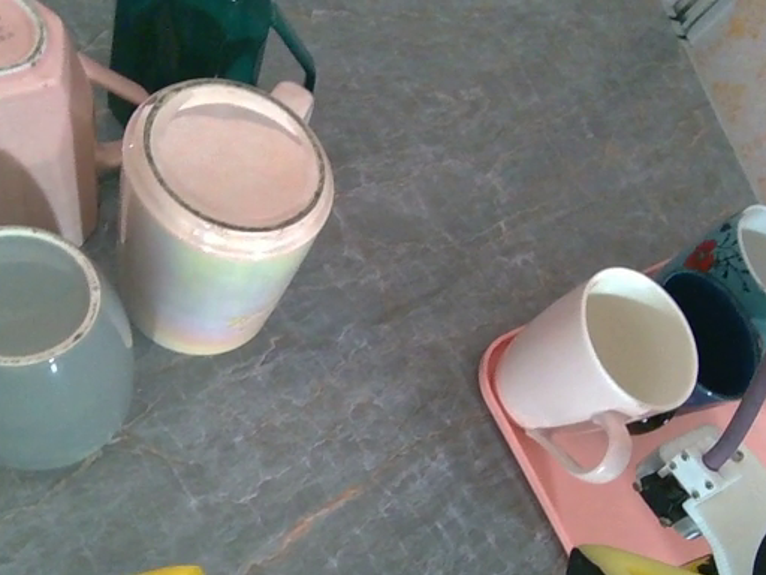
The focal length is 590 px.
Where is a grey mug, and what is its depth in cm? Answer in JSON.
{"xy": [18, 345], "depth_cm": 19.1}
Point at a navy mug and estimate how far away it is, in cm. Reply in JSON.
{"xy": [727, 334], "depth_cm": 38.8}
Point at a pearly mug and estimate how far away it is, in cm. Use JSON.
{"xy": [222, 210], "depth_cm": 22.3}
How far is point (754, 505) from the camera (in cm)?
26.4
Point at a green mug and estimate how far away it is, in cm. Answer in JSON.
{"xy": [192, 36], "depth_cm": 28.5}
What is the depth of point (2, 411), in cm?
20.2
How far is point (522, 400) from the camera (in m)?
0.355
